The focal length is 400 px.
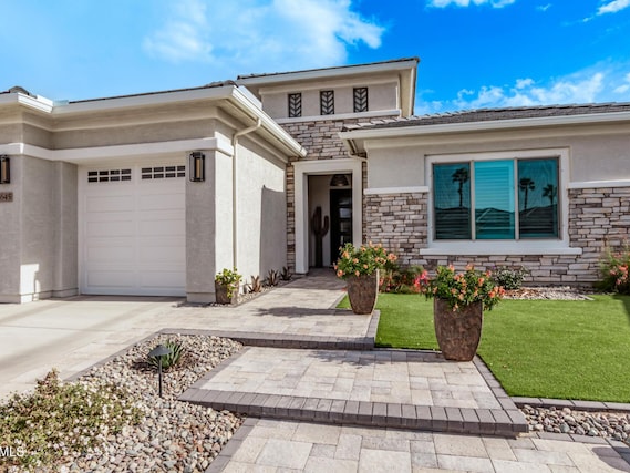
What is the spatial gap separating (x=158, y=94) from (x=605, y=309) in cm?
846

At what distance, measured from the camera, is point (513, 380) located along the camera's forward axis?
3.72m

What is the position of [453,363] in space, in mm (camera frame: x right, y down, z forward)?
(1450, 1338, 4277)

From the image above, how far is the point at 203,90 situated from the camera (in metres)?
7.04

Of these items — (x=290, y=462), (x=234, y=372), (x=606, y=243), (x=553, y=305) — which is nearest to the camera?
(x=290, y=462)

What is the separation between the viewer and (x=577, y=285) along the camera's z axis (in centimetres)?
888

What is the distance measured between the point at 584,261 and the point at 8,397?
33.0ft

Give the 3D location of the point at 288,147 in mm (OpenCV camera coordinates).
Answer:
(-729, -2405, 10887)

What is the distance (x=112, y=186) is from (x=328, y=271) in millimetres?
6768

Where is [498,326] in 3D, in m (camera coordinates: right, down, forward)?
(2.59, 1.27, 5.77)

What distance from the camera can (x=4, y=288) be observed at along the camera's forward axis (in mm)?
7304

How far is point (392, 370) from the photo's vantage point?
406cm

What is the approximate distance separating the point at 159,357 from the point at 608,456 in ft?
10.9

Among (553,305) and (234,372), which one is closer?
(234,372)

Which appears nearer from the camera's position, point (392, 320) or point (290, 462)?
point (290, 462)

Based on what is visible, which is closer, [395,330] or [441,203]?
[395,330]

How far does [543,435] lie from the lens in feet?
9.39

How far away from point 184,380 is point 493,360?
317cm

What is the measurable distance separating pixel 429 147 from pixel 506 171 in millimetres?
1752

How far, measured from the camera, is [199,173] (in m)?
7.30

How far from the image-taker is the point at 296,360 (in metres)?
4.39

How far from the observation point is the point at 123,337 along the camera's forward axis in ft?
17.0

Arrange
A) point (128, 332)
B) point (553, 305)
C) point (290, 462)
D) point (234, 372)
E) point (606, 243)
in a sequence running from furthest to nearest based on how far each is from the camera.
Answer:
point (606, 243), point (553, 305), point (128, 332), point (234, 372), point (290, 462)
